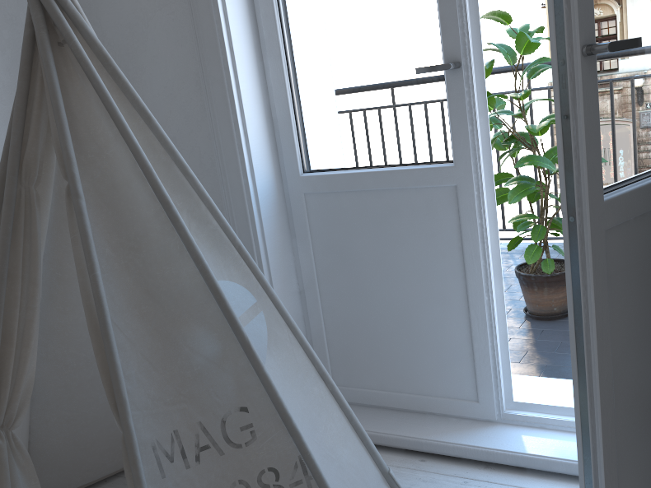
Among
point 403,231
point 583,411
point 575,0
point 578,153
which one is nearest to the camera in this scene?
point 575,0

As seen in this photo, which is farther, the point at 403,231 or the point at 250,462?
the point at 403,231

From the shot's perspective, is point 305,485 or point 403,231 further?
point 403,231

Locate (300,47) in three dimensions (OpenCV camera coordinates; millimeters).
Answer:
(-74, -575, 2150)

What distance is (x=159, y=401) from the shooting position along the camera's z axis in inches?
55.8

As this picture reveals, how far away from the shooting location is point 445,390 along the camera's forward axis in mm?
2198

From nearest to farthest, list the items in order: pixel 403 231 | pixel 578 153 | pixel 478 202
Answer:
1. pixel 578 153
2. pixel 478 202
3. pixel 403 231

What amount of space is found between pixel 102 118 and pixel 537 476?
1.42 meters

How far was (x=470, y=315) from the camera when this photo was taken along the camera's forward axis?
6.83ft

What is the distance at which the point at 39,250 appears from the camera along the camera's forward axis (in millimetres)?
1479

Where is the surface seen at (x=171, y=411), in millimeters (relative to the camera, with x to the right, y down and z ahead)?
(-302, 329, 1429)

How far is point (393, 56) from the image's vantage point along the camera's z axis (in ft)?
6.60

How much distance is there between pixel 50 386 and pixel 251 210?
75 centimetres

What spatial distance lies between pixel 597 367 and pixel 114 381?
2.91 feet

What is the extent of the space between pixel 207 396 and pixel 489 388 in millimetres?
967

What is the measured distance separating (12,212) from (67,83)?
0.29 metres

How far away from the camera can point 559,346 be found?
8.81 ft

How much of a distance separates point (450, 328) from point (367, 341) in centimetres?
29

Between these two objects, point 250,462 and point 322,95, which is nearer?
point 250,462

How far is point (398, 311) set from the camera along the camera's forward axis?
87.0 inches

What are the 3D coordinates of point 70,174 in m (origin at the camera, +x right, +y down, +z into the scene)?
(-0.49, -0.13, 1.41)

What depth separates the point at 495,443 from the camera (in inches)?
79.7

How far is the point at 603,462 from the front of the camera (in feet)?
4.54
